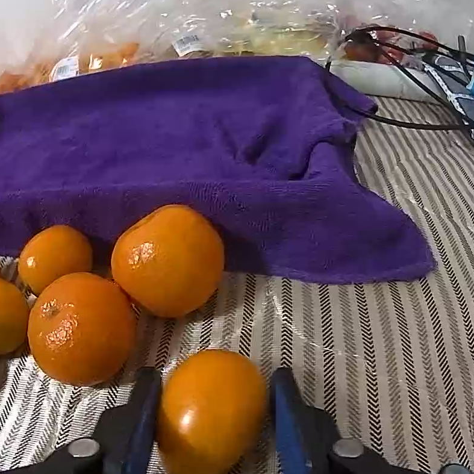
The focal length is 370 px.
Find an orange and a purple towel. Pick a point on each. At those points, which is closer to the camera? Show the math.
Orange: at (211, 412), depth ~ 9.6 cm
Purple towel: at (148, 158), depth ~ 23.2 cm
Depths: 9.6 < 23.2
Closer to the camera: orange
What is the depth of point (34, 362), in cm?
14.4
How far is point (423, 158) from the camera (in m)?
0.215
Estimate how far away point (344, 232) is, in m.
0.143
